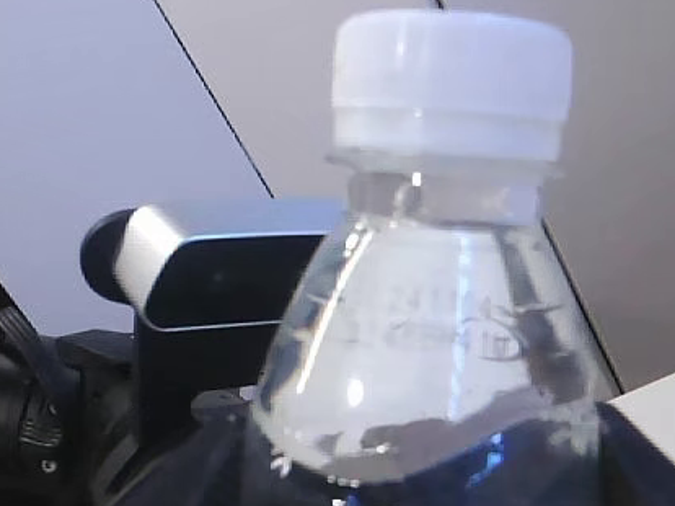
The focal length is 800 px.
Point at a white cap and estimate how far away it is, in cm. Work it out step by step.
Position in the image: (429, 82)
Endpoints: (335, 78), (569, 89)
Size in pixels = √((569 - 335)² + (89 - 78)²) = 234 px
Real size ≈ 3.0 cm
Distance from the camera = focal length · real size / size in pixels = 800 · 3.0 / 234 = 10.3 cm
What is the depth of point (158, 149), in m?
1.270
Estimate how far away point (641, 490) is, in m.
0.090
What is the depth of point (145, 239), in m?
0.185
